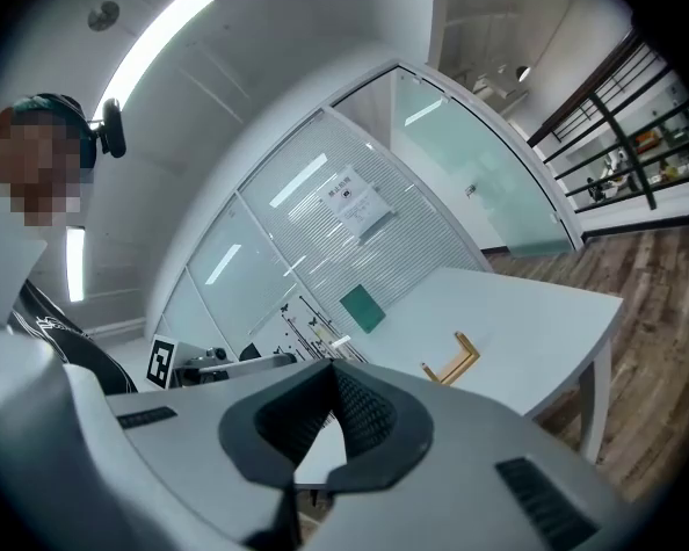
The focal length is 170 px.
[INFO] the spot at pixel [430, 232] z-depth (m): 1.12
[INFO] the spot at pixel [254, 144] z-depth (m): 1.39
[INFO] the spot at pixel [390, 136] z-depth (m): 2.23
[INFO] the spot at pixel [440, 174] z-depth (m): 2.00
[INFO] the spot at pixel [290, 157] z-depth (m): 1.31
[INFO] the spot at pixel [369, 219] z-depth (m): 1.20
